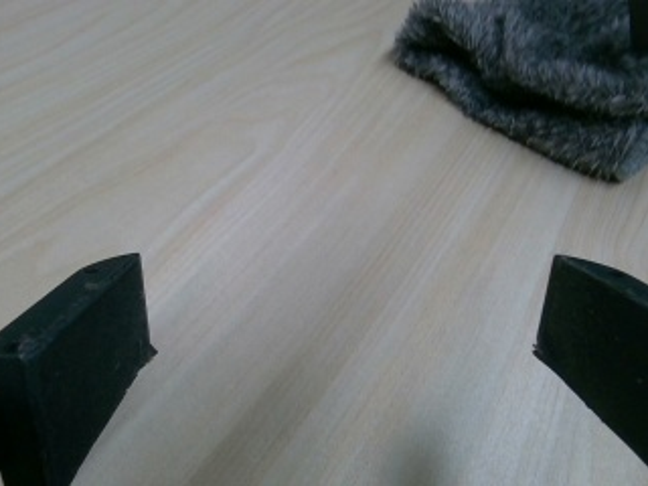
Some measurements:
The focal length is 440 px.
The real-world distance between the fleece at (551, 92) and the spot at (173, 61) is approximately 0.18m.
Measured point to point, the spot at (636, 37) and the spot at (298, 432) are 0.18m apart.
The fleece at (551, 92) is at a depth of 0.18m.
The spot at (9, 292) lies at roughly 0.14m from the camera.
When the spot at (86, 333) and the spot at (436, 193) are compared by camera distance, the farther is the spot at (436, 193).
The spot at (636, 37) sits 0.16m from the camera.
